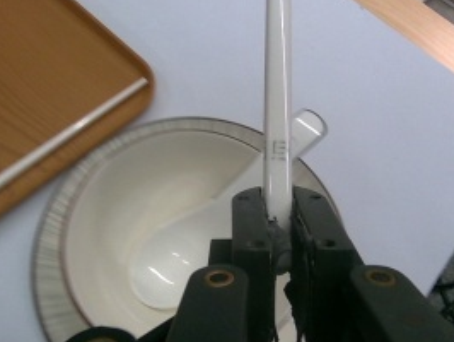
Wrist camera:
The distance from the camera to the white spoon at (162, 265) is 0.224 m.
